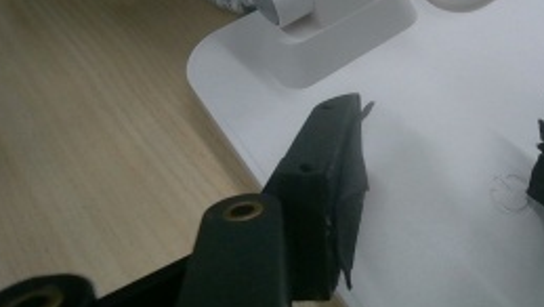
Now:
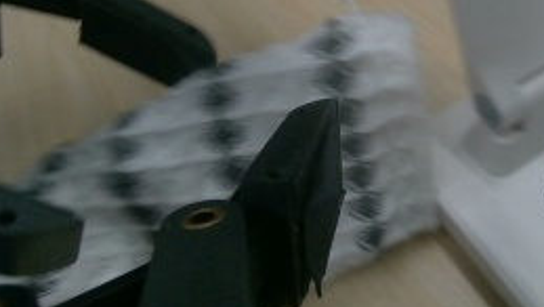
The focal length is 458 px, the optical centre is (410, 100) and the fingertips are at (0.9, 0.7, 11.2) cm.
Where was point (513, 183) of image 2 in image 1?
[311, 95]
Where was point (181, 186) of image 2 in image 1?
out of view
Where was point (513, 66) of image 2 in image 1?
out of view
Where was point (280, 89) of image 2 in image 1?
out of view
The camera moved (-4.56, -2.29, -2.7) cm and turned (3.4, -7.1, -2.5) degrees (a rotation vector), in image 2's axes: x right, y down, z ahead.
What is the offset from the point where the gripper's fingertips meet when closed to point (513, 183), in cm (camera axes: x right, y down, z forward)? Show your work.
Match in image 1: (311, 95)
Lens distortion: small
Corrected for the turn = (311, 95) rotated by (-3.4, 7.1, 2.5) degrees = (369, 119)
Shift in x = 369 - 513 = -144 px
Pixels from centre = 369 - 410 = -41 px
Depth = (focal length * move right - pixels from centre * move ahead) / shift = (458 * (-4.56) - (-41) * (-2.7)) / (-144) = (-2088.48 - 110.7) / (-144) = -2199.18 / (-144) = 15.3 cm
Right of the camera = (x - centre x) * depth / focal length = (513 - 410) * 15.3 / 458 = 3.4 cm
Down from the camera = (y - centre y) * depth / focal length = (183 - 100) * 15.3 / 458 = 2.8 cm
Offset = (right, down, depth) - fingertips = (3.4, 2.8, 15.3) - (0.9, 0.7, 11.2) = (2.5, 2.1, 4.1) cm
Would closing now pinch that exact spot? no
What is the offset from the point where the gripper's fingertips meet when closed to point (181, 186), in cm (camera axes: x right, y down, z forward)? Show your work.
Match in image 1: out of view, so can't triangulate
Depth by eye: about 13.0 cm
Right of the camera = (x - centre x) * depth / focal length = (181 - 410) * 13.0 / 458 = -6.5 cm
Down from the camera = (y - centre y) * depth / focal length = (186 - 100) * 13.0 / 458 = 2.4 cm
Offset = (right, down, depth) - fingertips = (-6.5, 2.4, 13.0) - (0.9, 0.7, 11.2) = (-7.4, 1.7, 1.8) cm
Would closing now pinch that exact spot? no
